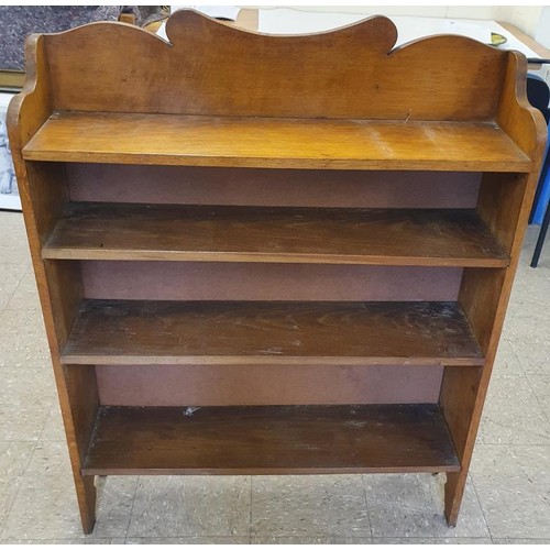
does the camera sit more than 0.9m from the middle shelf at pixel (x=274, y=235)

Yes.

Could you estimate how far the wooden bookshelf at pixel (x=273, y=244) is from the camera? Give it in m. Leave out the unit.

1.84

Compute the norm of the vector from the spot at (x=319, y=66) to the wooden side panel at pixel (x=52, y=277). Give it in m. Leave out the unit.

0.64

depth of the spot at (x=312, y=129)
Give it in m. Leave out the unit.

1.81

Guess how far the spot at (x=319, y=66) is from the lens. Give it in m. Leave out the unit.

1.80

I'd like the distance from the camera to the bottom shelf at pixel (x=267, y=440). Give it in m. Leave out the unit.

2.20

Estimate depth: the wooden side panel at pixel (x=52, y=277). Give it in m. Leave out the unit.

1.85

